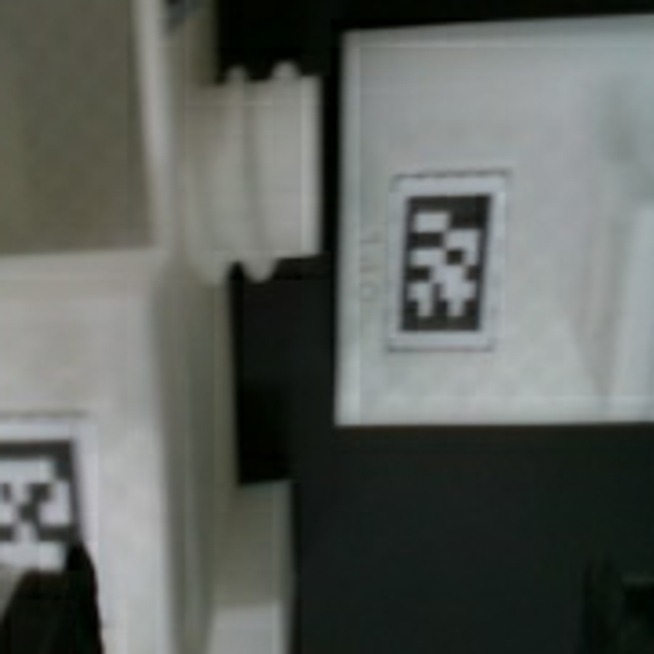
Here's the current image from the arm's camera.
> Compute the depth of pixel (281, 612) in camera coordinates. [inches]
5.6 inches
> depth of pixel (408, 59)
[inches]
5.1 inches
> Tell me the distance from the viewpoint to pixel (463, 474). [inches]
6.6 inches
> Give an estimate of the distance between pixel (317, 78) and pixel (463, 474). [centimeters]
7.7 centimeters
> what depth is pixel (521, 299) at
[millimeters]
141 millimeters
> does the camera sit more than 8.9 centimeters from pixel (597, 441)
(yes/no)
yes
